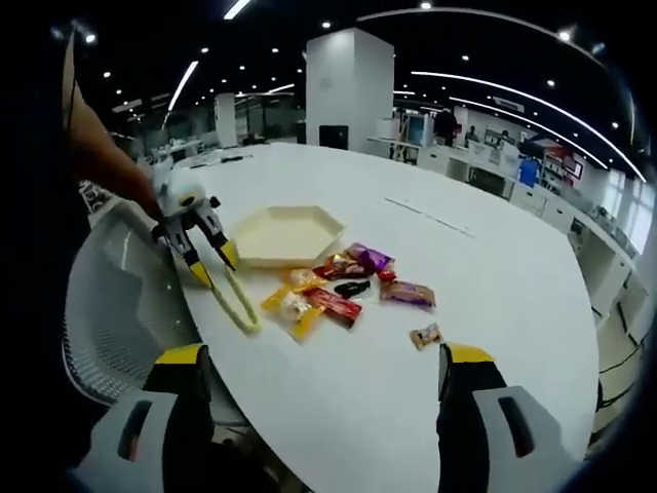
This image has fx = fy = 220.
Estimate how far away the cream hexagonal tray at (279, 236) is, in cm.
43.6
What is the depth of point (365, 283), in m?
0.315
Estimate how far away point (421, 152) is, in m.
2.120
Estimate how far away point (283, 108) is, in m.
4.940
